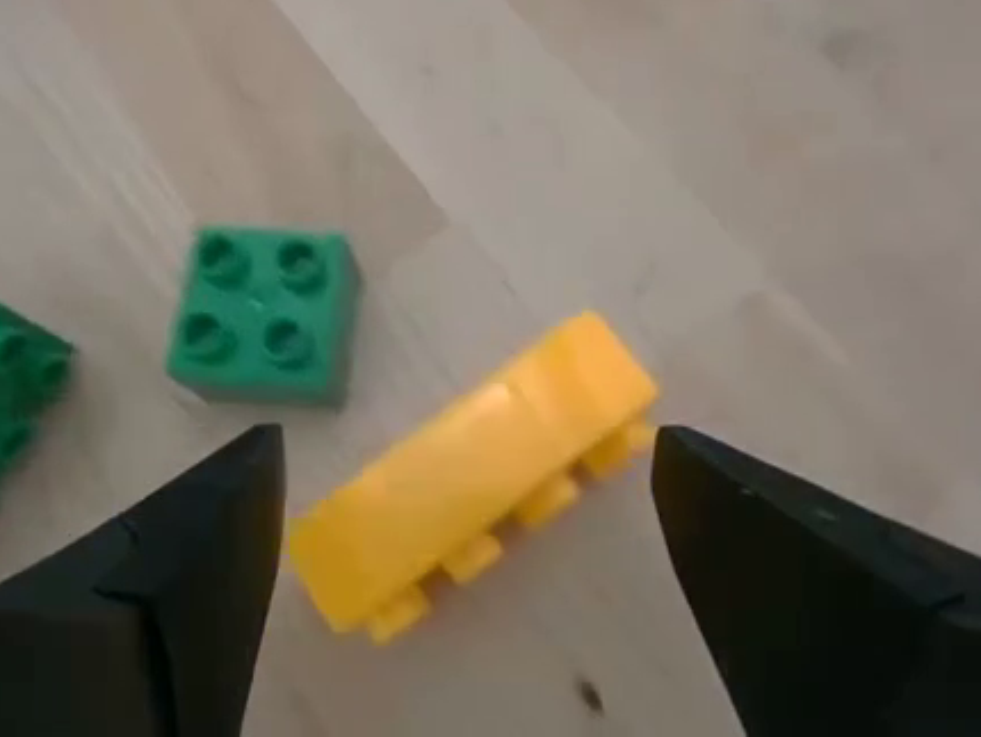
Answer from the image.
Q1. If the end effector wanted to touch the small green square brick @ 261,316, how should it shift along each of its own axes? Answer in a sentence.
A1. It's 3.7 cm to the left, 0.8 cm up and 3.8 cm forward.

Q2. In the direction the gripper is pointing, how far off is the orange-yellow brick @ 466,496? Answer in a sentence.
A2. It's 1.0 cm.

Q3. To get the orange-yellow brick @ 466,496 straight ahead of the gripper, up or down in its camera view? Tell me briefly.
A3. Down, toward the orange-yellow brick @ 466,496.

